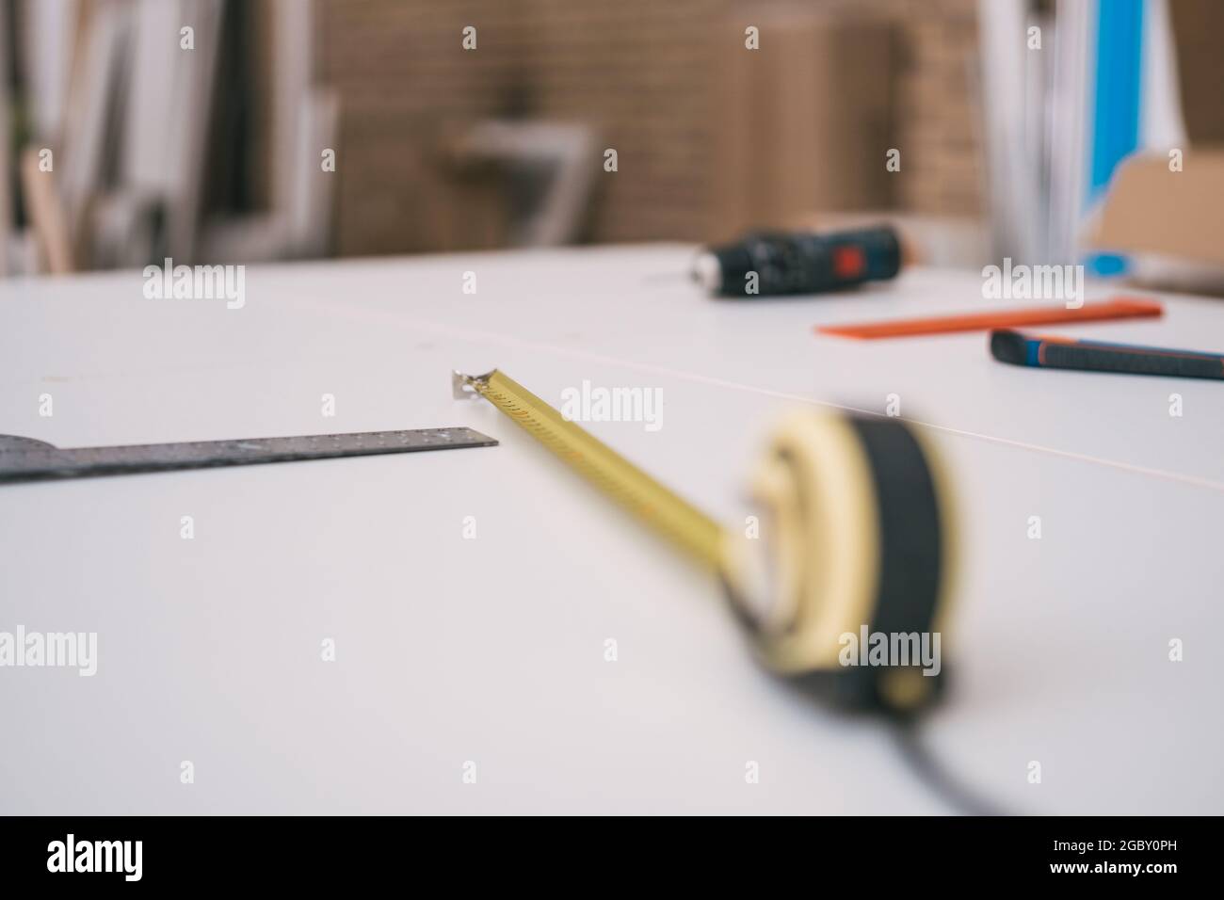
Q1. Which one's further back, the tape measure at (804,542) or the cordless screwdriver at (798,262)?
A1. The cordless screwdriver

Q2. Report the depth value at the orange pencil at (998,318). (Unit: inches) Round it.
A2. 49 inches

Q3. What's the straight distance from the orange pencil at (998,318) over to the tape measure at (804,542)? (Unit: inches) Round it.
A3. 25 inches

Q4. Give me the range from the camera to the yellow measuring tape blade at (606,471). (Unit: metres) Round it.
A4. 0.78 metres

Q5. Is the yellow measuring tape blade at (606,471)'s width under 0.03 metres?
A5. Yes

